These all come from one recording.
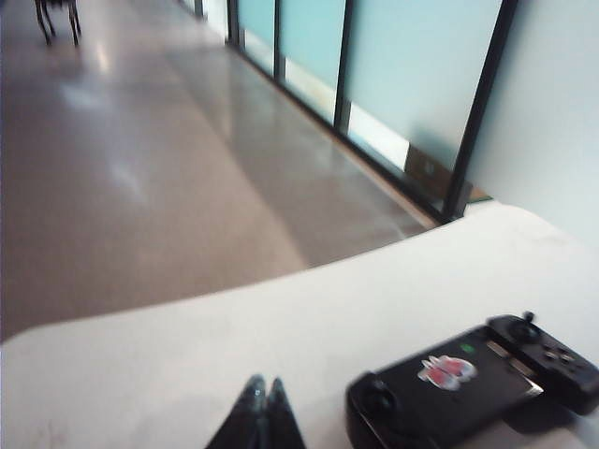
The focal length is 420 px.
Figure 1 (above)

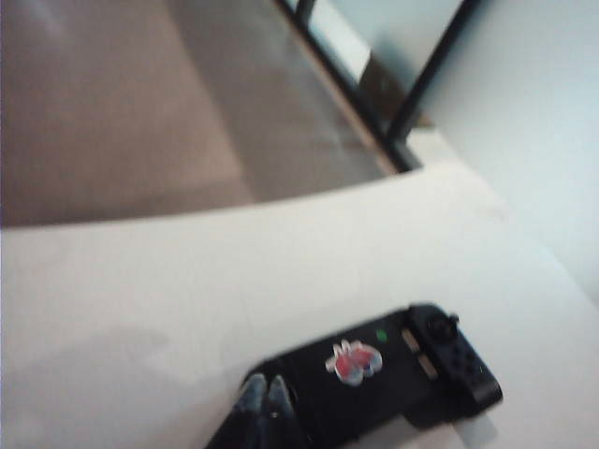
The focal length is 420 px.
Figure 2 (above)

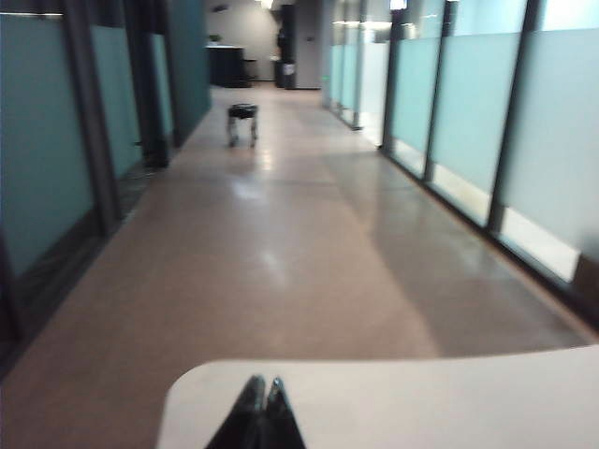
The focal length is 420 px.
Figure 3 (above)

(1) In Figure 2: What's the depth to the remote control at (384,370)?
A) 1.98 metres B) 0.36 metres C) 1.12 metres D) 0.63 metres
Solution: B
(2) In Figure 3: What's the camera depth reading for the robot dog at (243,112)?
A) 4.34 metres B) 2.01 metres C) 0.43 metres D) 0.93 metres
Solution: A
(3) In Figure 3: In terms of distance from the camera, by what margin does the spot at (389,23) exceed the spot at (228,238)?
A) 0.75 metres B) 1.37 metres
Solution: B
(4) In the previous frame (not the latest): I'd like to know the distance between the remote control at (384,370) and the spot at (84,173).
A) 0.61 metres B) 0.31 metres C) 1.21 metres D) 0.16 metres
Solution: C
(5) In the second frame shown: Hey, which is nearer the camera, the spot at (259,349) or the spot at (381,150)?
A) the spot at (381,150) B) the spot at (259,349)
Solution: B
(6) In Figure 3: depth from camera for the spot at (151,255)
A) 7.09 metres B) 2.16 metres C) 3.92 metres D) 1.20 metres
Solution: B
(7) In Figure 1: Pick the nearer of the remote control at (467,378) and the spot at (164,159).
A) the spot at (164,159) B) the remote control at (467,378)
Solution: B
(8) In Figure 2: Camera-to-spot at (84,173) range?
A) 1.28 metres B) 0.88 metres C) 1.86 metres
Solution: A
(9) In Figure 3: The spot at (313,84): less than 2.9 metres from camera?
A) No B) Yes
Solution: A
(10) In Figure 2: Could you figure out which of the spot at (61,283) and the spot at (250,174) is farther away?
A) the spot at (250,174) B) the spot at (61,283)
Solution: A
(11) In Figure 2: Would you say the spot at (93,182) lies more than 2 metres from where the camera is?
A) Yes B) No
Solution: B
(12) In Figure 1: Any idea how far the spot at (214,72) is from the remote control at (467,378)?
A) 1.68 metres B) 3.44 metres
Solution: B
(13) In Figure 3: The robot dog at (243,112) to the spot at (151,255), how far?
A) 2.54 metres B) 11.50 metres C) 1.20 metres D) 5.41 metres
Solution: A
